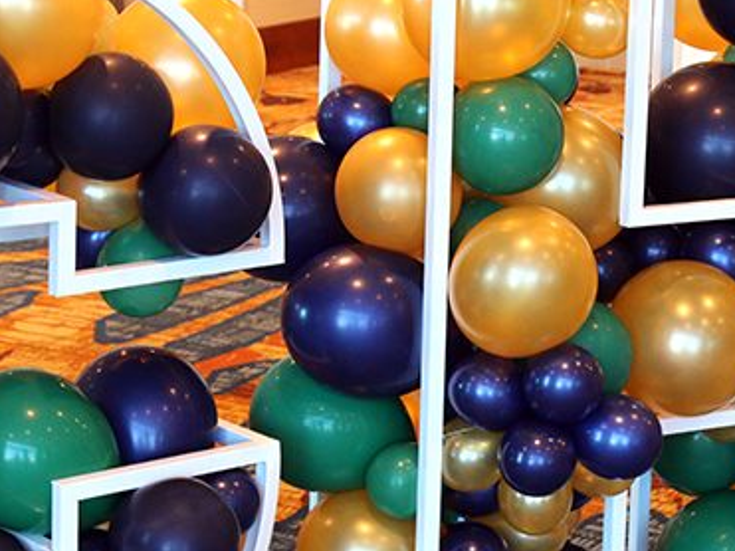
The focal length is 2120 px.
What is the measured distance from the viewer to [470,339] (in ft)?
10.0

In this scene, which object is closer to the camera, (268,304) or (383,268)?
(383,268)

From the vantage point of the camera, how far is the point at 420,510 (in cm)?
308

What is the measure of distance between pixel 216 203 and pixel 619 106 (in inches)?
237

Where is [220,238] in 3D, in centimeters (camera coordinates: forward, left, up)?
(280, 19, 5)

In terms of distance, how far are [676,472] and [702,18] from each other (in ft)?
2.50

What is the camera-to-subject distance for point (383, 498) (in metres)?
3.15

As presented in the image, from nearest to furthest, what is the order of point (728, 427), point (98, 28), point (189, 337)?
point (98, 28) → point (728, 427) → point (189, 337)

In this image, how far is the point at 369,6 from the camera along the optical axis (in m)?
3.17

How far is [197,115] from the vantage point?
2.94m

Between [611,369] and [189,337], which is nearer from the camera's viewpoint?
[611,369]

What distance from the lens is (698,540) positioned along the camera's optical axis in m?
3.50

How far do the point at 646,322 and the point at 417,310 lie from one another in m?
0.38

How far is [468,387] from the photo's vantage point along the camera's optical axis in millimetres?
3040

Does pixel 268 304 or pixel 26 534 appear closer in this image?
pixel 26 534

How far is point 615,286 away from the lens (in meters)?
3.30

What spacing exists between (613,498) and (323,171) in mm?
669

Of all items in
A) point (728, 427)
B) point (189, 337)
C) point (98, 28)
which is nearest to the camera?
point (98, 28)

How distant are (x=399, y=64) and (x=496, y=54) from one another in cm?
23

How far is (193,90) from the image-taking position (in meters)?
2.93

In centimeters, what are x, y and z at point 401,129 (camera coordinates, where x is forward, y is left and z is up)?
(310, -5, 21)

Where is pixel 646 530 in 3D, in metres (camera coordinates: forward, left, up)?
(3.72, -0.49, -0.45)

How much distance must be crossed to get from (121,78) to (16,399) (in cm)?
45
